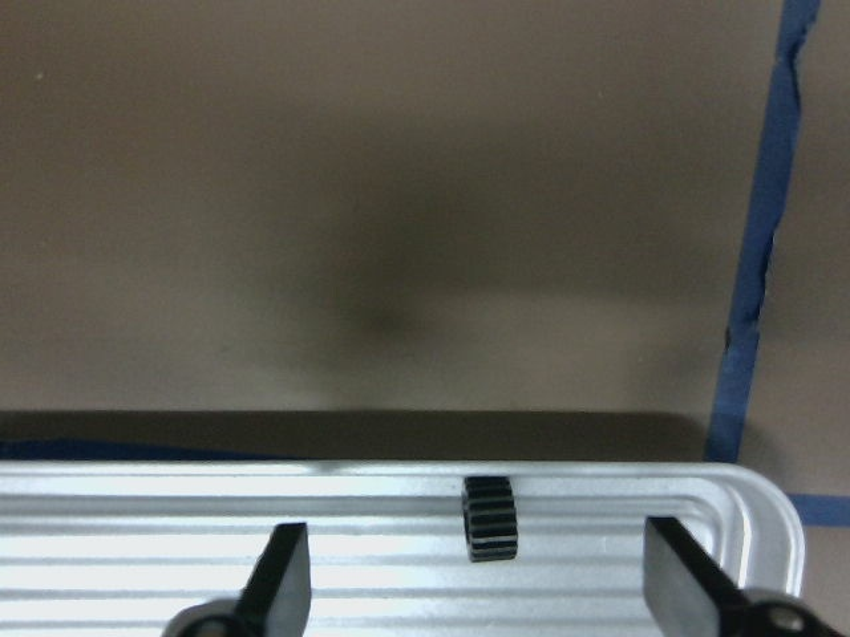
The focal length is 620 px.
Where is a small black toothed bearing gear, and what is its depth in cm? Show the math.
Position in the image: (488, 494)
Edges: (487, 477), (493, 560)
Size in the image = √((493 - 487)² + (560 - 477)²) = 83 px
Actual size ≈ 2.2 cm
Depth = focal length × actual size / size in the image = 620 × 2.2 / 83 = 16.4 cm
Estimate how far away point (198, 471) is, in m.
0.173
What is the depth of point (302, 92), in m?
0.160
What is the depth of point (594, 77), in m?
0.162
